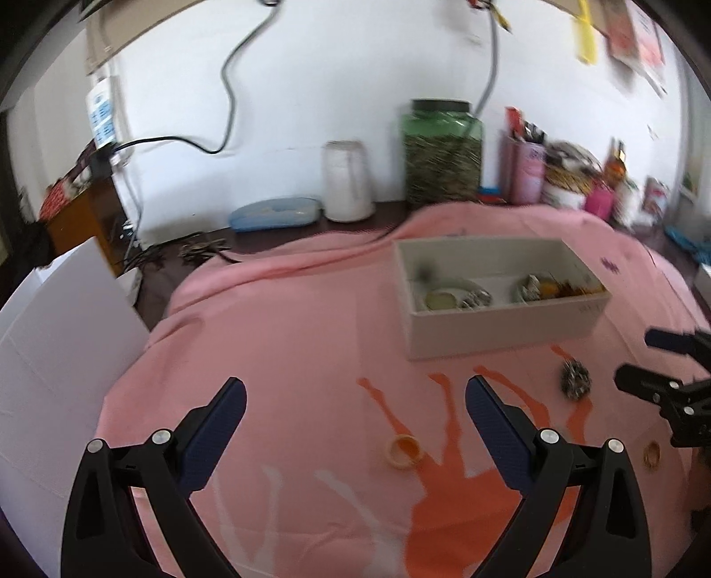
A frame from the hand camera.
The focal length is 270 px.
[request] Measure how far the point at (357,392) and the point at (540,106) are from each other. Measure in cm. Return JSON.
[reply] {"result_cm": 53.5}
[request] Tell me how much more distant the point at (246,104) is than the point at (360,491). Measure in cm. Return JSON.
[reply] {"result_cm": 18.2}
[request] How distant is the point at (479,135) from the point at (510,307) (cm)? Return JSON.
[reply] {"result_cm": 27.9}
[request] What's the camera's distance to the point at (510,307) (cm)? Return JSON.
[reply] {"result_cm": 16.1}
[request] How far is it from the point at (246,104) over to the point at (360,491) (cm)? Return JSON.
[reply] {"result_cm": 47.7}
[request] Tell me the distance from the camera to the point at (479,135). Measure in cm. Return JSON.
[reply] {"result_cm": 29.7}
[request] Which of the point at (540,106) and the point at (417,453) is the camera farther from? Return JSON.
[reply] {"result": "point at (540,106)"}
